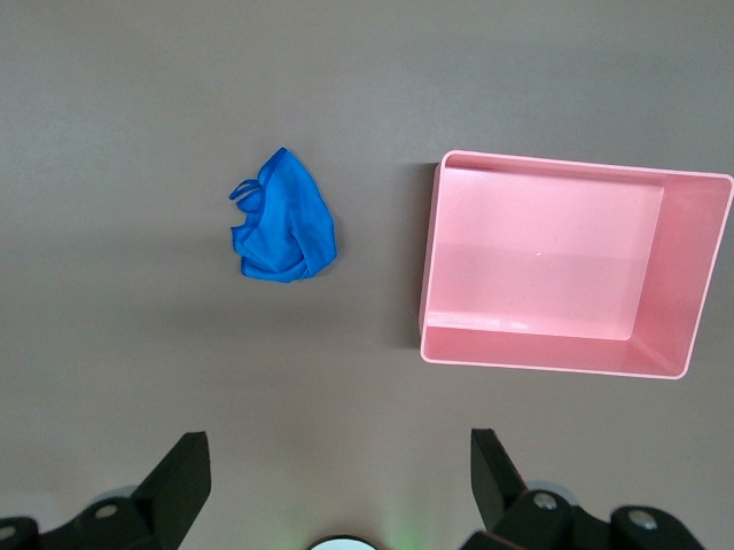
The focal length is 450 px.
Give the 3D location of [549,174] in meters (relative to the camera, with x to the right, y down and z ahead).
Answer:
(0.231, -0.131, 0.567)

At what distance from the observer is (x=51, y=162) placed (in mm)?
568

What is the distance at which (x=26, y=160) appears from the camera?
0.57 meters

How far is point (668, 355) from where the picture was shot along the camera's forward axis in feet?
1.82

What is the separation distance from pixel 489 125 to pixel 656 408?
483 mm

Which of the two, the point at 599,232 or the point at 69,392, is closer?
the point at 599,232

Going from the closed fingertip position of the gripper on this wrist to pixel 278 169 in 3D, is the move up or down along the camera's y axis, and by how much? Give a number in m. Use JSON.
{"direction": "up", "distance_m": 0.195}

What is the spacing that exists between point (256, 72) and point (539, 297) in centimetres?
47.1

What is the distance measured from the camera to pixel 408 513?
27.31 inches

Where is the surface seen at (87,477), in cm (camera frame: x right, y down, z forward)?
(-43.5, 30.9, 67.7)

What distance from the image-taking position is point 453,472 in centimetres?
67.6

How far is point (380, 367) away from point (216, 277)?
0.26m

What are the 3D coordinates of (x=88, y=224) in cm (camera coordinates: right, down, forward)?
(-37.4, -7.0, 58.7)

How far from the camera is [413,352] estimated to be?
63.0 cm

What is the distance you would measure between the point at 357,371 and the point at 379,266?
0.16m

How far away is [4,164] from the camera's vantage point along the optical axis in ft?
1.86

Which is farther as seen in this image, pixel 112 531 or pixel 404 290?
pixel 404 290

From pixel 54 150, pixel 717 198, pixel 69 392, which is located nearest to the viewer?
pixel 717 198

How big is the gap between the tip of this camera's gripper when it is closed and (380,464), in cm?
55.7

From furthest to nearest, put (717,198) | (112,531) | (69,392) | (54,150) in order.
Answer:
(69,392), (54,150), (717,198), (112,531)

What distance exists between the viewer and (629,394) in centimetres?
64.6

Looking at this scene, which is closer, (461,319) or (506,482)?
(506,482)

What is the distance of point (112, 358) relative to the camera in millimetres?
631

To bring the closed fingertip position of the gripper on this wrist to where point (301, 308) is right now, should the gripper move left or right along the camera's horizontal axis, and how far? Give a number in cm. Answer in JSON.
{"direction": "left", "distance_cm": 8.4}

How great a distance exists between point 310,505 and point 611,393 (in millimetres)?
487

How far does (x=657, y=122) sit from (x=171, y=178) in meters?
0.63

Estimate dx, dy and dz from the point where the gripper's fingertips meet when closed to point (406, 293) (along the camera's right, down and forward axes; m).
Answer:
(0.061, -0.036, 0.446)
